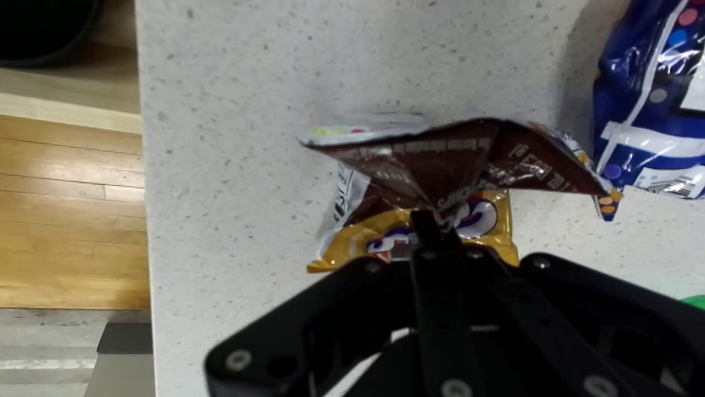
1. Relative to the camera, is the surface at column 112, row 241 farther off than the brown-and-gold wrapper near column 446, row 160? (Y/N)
Y
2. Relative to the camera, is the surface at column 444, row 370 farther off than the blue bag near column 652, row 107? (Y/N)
N
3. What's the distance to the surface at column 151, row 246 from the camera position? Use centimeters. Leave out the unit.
20.1
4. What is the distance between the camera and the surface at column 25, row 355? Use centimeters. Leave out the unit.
152.9
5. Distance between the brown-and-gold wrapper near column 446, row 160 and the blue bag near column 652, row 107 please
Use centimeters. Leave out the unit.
7.3
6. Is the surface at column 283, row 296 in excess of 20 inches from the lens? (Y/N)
N
